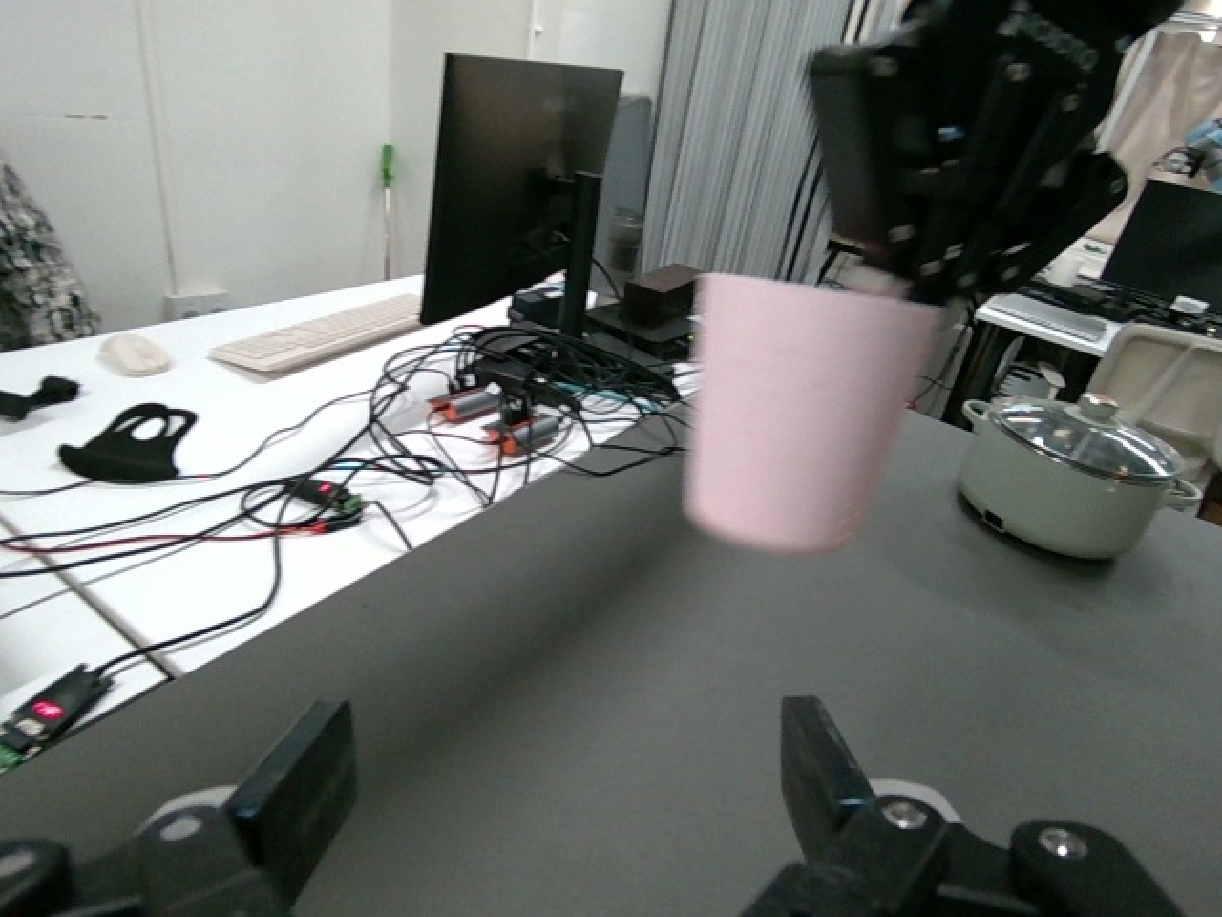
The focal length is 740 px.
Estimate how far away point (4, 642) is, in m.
0.596
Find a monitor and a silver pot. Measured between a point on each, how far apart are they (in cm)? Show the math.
Monitor: pixel (524, 132), depth ≈ 96.8 cm
Silver pot: pixel (1066, 478), depth ≈ 92.3 cm
Offset in the image plane ≈ 82.3 cm
Depth offset = 96.8 − 92.3 = 4.5 cm
Straight-line distance = √(offset in the image plane² + depth offset²) = √(82.3² + 4.5²) = 82.4 cm
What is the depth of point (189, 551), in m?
0.726
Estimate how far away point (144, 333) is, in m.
1.118
